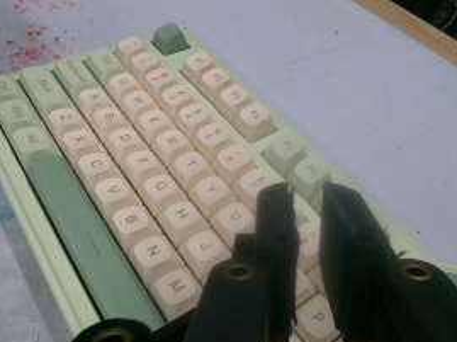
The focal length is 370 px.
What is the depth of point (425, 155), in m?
0.267
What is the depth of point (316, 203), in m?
0.178
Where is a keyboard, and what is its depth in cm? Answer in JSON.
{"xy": [138, 145], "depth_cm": 18.7}
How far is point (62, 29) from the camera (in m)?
0.288
